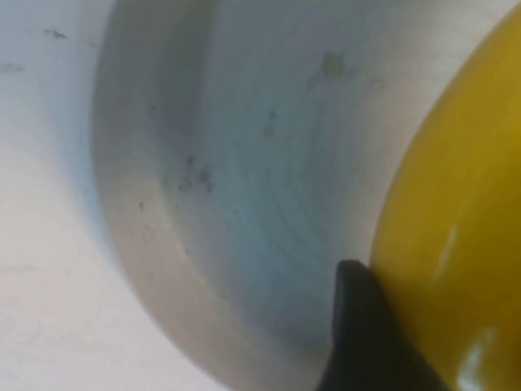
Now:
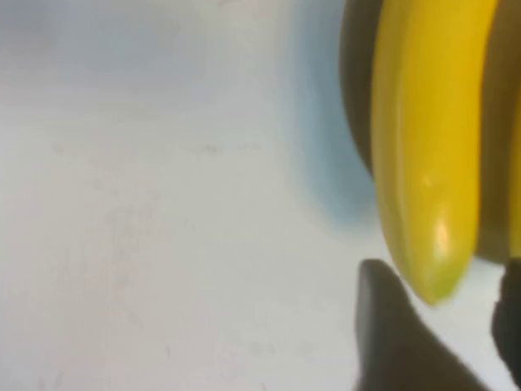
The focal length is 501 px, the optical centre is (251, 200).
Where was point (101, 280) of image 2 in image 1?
out of view
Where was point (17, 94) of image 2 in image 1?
out of view
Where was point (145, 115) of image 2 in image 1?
out of view
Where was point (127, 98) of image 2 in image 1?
out of view
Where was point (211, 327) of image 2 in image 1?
out of view
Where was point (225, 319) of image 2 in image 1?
out of view
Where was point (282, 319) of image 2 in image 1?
out of view
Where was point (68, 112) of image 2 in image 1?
out of view
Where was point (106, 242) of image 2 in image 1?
out of view
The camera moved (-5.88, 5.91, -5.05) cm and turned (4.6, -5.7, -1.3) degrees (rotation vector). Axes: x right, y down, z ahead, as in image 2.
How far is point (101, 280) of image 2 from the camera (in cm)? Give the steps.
Same point in image 1: out of view, so can't triangulate
Depth by eye ≈ 25.2 cm
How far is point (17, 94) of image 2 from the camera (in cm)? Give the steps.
Same point in image 1: out of view, so can't triangulate
Depth by eye ≈ 22.9 cm
